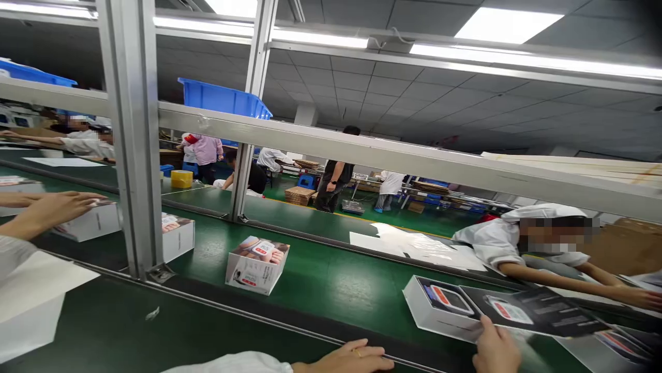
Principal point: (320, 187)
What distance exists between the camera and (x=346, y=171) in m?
1.75

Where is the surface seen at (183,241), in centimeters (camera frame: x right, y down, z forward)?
(-40.6, 21.2, 48.1)

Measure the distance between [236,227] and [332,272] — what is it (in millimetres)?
478

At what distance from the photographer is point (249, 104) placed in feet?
1.03

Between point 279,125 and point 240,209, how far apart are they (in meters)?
0.60

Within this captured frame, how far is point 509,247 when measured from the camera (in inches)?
31.38

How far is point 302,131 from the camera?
0.851 ft

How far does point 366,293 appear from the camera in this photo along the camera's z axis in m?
0.47

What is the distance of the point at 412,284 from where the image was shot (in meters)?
0.47

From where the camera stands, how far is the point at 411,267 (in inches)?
24.77

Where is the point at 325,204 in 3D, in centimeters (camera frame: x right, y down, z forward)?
(5.4, 25.0, 185.3)

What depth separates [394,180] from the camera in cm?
338.0

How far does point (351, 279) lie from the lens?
0.51 m

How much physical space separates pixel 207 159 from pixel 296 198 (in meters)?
1.82

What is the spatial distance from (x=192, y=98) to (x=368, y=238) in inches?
34.23

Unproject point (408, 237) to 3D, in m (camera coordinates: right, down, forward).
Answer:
(0.471, 0.357, 0.873)
